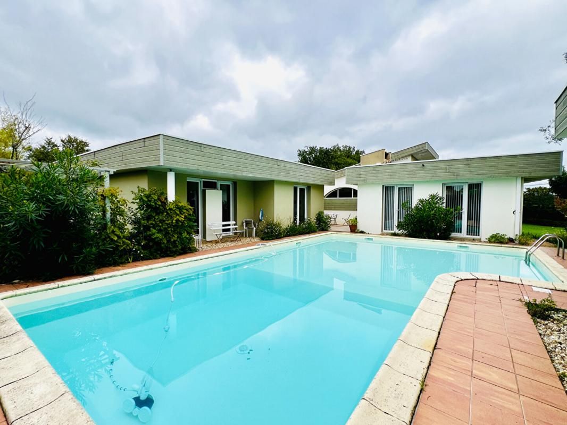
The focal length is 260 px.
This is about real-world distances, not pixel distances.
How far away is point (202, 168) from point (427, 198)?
10558 millimetres

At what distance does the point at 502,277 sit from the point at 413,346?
4068mm

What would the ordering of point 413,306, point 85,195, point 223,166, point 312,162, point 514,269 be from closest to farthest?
point 413,306, point 85,195, point 514,269, point 223,166, point 312,162

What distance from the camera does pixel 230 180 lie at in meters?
12.4

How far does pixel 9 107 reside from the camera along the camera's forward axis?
17.0 m

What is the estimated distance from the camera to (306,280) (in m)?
6.53

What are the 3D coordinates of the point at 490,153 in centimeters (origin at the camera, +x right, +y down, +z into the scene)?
(884, -251, 1093)

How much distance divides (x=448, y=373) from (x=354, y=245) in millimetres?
9169

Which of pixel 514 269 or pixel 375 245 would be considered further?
pixel 375 245

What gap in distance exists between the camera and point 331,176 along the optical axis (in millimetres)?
16141

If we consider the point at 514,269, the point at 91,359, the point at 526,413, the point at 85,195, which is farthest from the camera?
the point at 514,269

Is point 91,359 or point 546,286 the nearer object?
point 91,359

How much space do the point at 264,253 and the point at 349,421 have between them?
756 centimetres

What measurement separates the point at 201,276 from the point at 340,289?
11.8 feet

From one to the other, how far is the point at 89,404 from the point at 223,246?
731cm

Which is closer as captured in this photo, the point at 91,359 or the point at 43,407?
the point at 43,407

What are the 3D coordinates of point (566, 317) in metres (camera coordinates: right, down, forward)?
(3.92, 1.46, 3.55)

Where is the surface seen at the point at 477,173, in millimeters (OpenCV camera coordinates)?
(8441, -1674, 11125)

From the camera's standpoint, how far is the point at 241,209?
1295cm

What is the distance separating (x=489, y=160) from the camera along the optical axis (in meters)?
10.9

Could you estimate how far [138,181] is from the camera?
9.28 m

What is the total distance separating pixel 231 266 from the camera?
7.72 metres

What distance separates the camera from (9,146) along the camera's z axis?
17.6m
